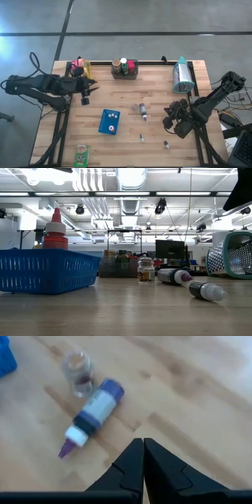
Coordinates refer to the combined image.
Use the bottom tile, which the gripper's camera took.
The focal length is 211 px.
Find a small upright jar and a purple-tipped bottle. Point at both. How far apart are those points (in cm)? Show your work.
Small upright jar: pixel (78, 371), depth ~ 27.2 cm
Purple-tipped bottle: pixel (93, 416), depth ~ 26.5 cm
Gap in the image plane ~ 6.2 cm
Depth gap = 27.2 - 26.5 = 0.7 cm
Total distance = sqrt(gap in the image plane**2 + depth gap**2) = sqrt(6.2**2 + 0.7**2) = 6.2 cm
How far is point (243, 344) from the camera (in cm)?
34.4
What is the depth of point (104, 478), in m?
0.06
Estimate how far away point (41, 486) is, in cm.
26.0
